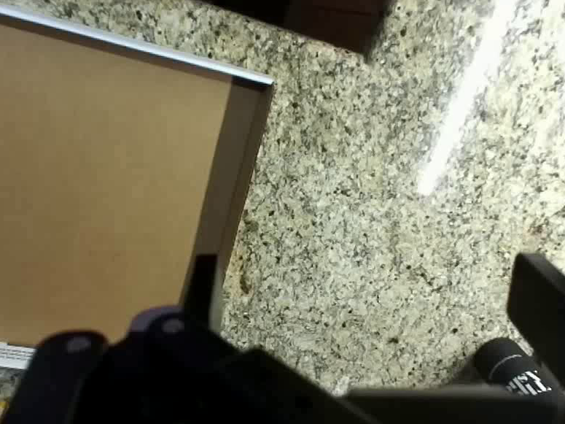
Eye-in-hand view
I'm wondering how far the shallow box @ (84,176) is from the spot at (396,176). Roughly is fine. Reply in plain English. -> The distance from the spot at (396,176) to the shallow box @ (84,176) is 37 cm.
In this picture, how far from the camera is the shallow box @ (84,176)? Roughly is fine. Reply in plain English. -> The camera depth at the shallow box @ (84,176) is 60 cm.
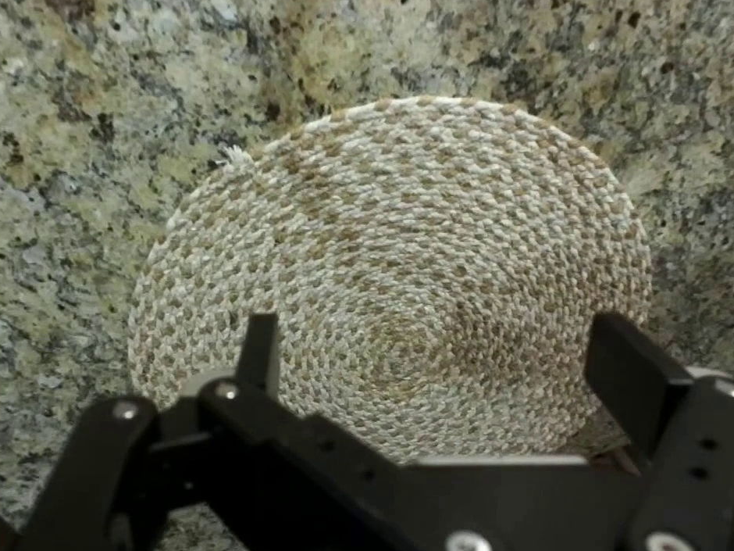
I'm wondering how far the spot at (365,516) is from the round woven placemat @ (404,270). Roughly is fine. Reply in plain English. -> The distance from the round woven placemat @ (404,270) to the spot at (365,516) is 32 cm.
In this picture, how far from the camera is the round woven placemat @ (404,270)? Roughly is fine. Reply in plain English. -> The camera depth at the round woven placemat @ (404,270) is 40 cm.
